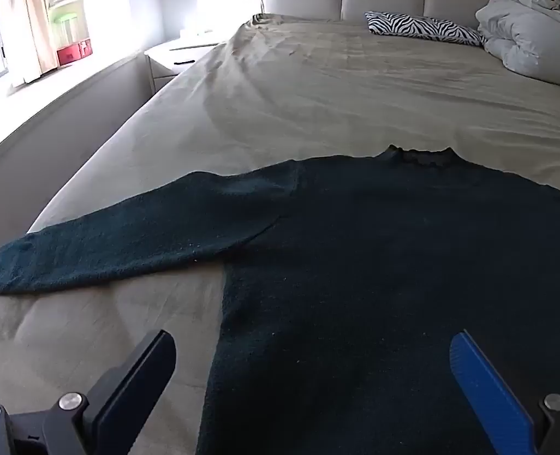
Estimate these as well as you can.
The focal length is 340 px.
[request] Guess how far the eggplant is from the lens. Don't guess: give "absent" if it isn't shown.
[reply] absent
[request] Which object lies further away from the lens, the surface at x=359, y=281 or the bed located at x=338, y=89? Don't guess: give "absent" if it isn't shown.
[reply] the bed located at x=338, y=89
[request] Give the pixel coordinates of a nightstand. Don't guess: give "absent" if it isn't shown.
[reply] x=180, y=58
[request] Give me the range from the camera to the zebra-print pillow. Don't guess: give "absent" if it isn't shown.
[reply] 1.366 metres
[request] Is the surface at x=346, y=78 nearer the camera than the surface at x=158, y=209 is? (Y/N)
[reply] N
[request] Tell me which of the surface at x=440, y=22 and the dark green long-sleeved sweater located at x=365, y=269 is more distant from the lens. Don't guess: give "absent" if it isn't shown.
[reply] the surface at x=440, y=22
